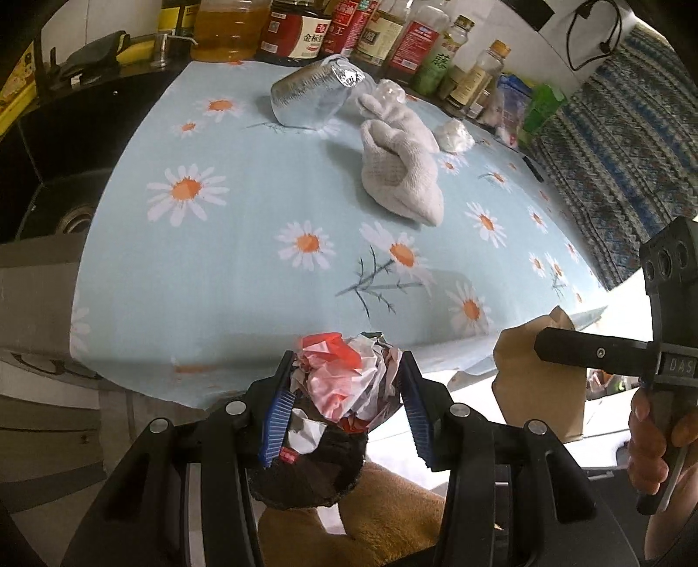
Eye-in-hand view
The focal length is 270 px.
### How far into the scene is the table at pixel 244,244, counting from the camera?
The camera is 16.3cm from the table at pixel 244,244.

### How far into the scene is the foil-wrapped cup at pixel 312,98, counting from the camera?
The camera is 19.7cm from the foil-wrapped cup at pixel 312,98.

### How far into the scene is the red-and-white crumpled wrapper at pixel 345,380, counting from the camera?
The camera is 8.0cm from the red-and-white crumpled wrapper at pixel 345,380.

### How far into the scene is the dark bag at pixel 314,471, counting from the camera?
The camera is 45.4cm from the dark bag at pixel 314,471.

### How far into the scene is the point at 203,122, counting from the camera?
The camera is 19.5cm from the point at 203,122.

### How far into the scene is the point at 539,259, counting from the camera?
The camera is 30.9cm from the point at 539,259.

